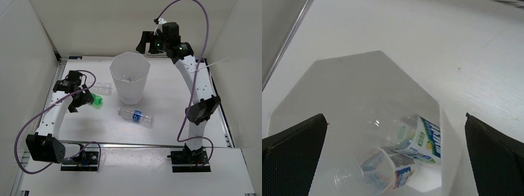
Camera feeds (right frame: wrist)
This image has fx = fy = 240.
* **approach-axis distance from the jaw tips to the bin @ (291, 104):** 85 mm
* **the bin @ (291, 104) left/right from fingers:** left by 131 mm
